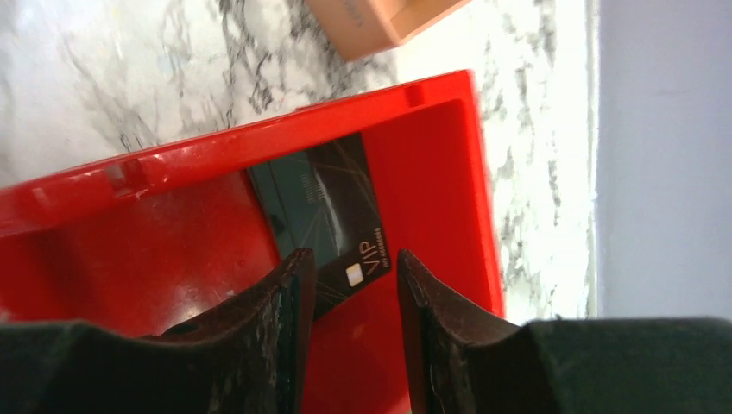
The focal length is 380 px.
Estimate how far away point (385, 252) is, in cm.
21.4
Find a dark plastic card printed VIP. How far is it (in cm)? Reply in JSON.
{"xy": [313, 189], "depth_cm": 18.4}
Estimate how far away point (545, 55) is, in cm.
32.5
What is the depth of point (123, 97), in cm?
14.2
